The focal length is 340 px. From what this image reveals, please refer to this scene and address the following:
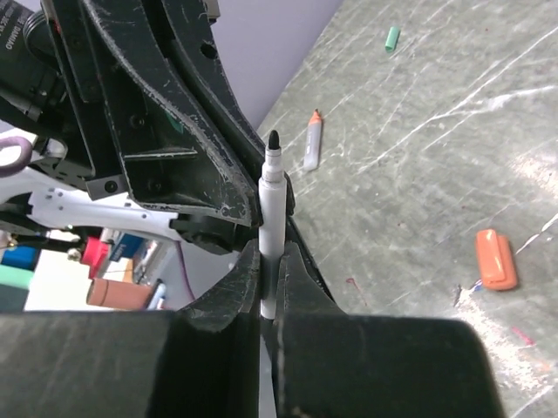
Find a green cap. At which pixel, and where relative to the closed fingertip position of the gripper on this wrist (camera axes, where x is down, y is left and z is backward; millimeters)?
(392, 37), offset (-244, -148, -303)

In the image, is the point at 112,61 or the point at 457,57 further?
the point at 457,57

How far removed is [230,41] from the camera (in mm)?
610

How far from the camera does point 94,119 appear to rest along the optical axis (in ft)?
0.517

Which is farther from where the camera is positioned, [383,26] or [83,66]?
[383,26]

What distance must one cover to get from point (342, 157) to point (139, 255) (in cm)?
77.7

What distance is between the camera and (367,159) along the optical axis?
425 millimetres

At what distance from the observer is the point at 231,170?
0.115 meters

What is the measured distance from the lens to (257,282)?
97 mm

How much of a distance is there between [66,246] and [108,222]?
101.0 cm

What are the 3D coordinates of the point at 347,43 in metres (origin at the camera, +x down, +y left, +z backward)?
(-0.261, -0.098, -0.541)

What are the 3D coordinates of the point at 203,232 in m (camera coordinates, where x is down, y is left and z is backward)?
(0.030, 0.099, -0.414)

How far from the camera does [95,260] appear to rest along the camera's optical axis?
4.219ft

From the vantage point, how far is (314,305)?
79 millimetres

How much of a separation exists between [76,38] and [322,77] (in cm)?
47.5

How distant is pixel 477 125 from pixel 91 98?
0.323m

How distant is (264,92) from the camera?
0.684 m
